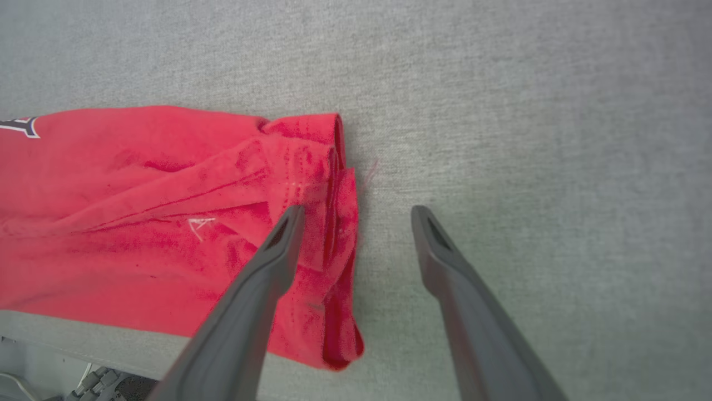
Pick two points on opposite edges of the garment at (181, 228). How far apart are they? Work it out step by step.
Actual span ≈ 12.1 cm
Edges: (176, 334), (187, 109)
Span in the image = sqrt((187 - 176)^2 + (334 - 109)^2) = 225 px
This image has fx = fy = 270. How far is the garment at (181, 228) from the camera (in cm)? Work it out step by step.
Distance from the camera = focal length * actual span / span in the image = 270 * 12.1 / 225 = 14.5 cm
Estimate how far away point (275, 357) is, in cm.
13.4
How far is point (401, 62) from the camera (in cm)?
12.6
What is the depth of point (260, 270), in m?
0.076
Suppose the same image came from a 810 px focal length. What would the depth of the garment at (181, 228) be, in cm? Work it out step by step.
Distance from the camera = focal length * actual span / span in the image = 810 * 12.1 / 225 = 43.6 cm
